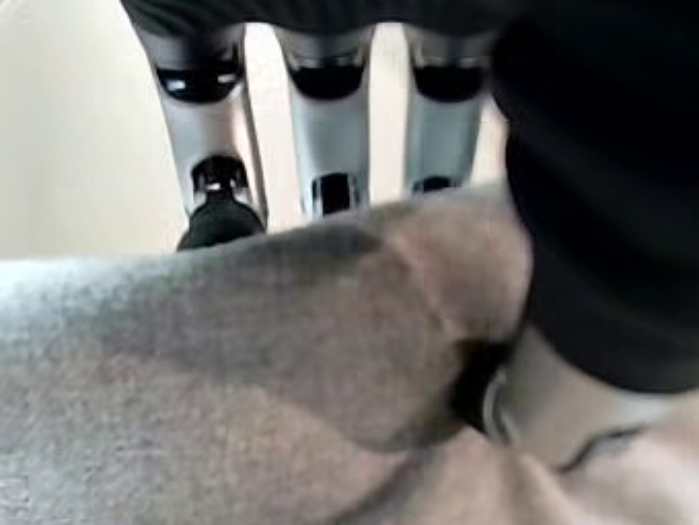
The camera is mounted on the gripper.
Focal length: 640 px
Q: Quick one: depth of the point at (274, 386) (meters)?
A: approximately 0.11 meters
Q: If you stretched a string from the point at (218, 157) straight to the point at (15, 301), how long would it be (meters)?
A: approximately 0.04 meters
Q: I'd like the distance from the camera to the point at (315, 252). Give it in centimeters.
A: approximately 11 centimeters
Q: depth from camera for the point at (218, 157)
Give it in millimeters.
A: approximately 132 millimeters
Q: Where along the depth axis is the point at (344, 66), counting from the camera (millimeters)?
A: approximately 127 millimeters
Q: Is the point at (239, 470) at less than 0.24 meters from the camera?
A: yep
